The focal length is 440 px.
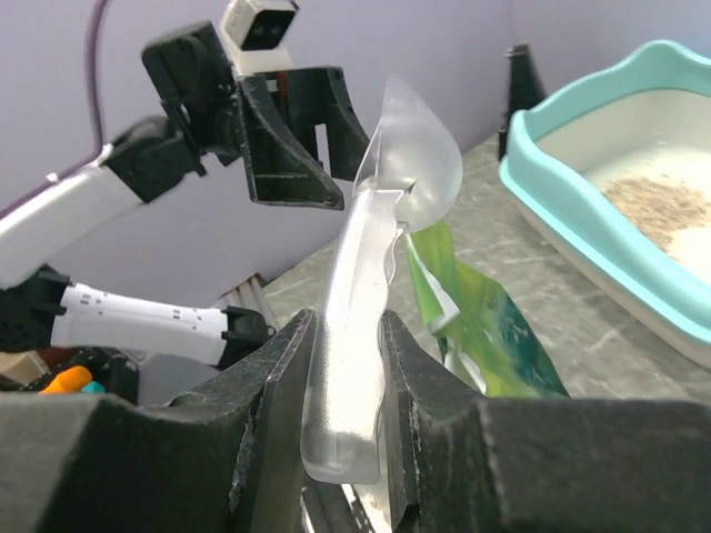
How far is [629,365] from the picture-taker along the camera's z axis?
0.504m

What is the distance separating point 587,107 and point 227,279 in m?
0.731

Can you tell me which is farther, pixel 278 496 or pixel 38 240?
pixel 38 240

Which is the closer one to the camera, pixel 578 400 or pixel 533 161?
pixel 578 400

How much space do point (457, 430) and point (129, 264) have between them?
0.876 metres

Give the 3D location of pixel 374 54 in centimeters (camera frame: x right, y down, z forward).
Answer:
(2.1, -38.8, 80.5)

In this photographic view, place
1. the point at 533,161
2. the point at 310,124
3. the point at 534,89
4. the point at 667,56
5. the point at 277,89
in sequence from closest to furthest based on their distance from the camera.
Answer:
the point at 277,89, the point at 310,124, the point at 533,161, the point at 667,56, the point at 534,89

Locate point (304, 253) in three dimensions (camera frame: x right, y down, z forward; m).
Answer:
(-0.127, -0.023, 0.945)

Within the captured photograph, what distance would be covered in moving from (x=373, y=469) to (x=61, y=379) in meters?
0.824

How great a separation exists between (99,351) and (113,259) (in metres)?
0.175

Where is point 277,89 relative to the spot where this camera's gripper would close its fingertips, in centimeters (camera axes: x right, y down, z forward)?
(-6.6, -16.3, 20.9)

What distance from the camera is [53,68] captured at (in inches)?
24.07

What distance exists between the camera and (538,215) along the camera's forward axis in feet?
1.960

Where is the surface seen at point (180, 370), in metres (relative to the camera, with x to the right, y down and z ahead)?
(-0.340, 0.197, 0.807)

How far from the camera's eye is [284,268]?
3.094 ft

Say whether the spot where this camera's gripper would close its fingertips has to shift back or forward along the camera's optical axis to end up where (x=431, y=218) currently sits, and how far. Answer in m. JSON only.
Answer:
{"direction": "forward", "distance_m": 0.043}

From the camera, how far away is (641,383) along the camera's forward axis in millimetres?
486

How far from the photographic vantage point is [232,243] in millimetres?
866

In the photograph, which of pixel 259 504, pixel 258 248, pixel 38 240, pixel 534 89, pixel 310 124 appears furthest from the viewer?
pixel 258 248

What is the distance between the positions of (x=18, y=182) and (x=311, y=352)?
752 mm

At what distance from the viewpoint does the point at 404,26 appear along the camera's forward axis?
2.633ft

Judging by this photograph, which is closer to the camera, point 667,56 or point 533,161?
point 533,161

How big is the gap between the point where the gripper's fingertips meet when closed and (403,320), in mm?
547

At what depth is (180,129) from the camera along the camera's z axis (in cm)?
40.4

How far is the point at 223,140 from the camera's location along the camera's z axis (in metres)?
0.401

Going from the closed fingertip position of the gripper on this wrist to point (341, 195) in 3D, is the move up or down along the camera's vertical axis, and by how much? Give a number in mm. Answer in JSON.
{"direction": "up", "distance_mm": 69}

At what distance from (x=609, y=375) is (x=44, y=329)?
2.115 ft
